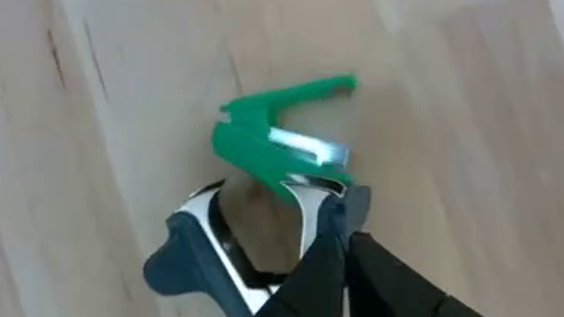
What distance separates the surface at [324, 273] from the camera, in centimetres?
8.2
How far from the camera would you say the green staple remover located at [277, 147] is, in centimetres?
12.9
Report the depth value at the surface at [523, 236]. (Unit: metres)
0.125
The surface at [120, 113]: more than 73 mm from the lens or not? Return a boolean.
True
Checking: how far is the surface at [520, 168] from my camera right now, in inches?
5.0
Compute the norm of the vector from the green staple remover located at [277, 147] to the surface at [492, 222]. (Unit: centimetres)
6.0
